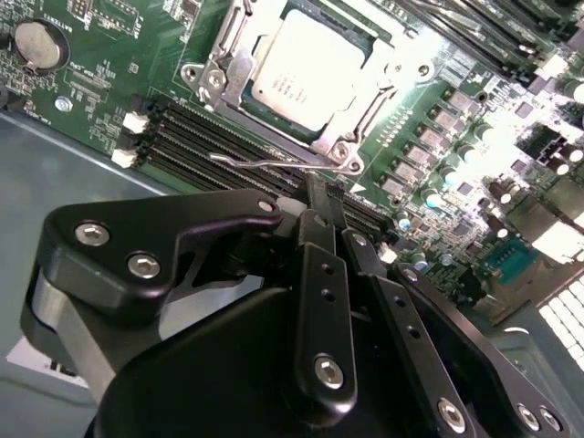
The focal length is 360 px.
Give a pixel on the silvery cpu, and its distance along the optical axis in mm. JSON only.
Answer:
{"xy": [306, 68], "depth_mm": 161}

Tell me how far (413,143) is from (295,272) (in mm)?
119

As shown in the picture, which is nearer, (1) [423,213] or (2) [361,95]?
(2) [361,95]

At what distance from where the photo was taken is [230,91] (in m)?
0.168

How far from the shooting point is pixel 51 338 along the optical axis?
0.250 feet

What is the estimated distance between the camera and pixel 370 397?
7.1 cm

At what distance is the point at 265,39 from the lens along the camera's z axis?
15.7 centimetres

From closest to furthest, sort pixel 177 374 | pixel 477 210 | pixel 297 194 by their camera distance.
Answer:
pixel 177 374
pixel 297 194
pixel 477 210

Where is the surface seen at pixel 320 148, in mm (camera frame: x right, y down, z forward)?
(15, -34, 181)

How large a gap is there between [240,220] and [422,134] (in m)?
0.116

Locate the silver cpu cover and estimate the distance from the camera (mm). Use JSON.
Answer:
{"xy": [370, 104], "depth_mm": 170}

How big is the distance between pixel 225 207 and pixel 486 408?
0.266 ft

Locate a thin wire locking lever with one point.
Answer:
(286, 164)

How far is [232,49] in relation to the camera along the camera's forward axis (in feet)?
0.526

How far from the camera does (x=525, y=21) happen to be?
0.152 meters

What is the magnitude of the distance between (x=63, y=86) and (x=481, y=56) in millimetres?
200

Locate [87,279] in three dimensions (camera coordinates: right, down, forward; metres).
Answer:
(-0.038, 0.012, 0.066)

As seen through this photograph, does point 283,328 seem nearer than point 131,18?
Yes

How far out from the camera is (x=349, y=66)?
0.161 meters

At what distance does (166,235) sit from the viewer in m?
0.081
